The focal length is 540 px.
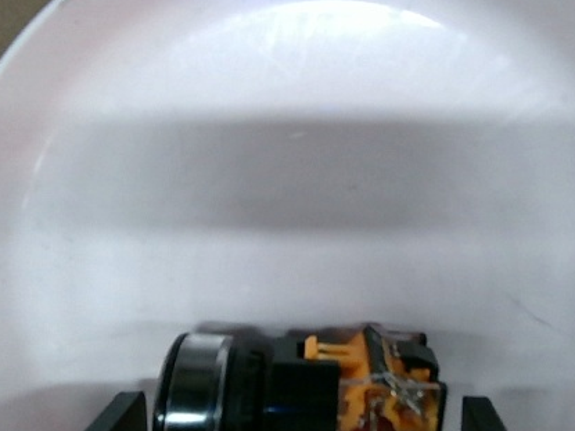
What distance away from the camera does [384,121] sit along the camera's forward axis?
5.14 inches

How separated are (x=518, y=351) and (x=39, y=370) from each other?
0.421 feet

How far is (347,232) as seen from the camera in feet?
0.45

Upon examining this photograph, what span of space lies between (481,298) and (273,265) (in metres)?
0.06

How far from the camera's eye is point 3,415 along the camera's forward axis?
0.15 meters

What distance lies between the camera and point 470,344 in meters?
0.14

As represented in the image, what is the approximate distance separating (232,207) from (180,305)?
0.100ft

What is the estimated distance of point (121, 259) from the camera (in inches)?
5.72

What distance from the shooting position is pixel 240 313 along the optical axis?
146 millimetres

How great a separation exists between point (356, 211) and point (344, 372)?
4.0cm

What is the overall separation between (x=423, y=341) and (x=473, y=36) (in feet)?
0.26

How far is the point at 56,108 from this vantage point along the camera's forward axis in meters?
0.13

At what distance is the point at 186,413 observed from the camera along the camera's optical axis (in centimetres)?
12.5

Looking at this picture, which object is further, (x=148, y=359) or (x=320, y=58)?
(x=148, y=359)

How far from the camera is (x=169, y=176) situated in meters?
0.14

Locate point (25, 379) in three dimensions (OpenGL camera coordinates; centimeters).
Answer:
(-6.9, -4.3, -14.8)

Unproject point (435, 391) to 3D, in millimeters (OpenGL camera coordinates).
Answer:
(34, -40, -120)

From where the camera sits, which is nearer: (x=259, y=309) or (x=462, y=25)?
(x=462, y=25)

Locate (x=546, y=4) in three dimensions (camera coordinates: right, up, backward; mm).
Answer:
(56, 46, -110)

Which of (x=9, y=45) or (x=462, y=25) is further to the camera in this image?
(x=9, y=45)
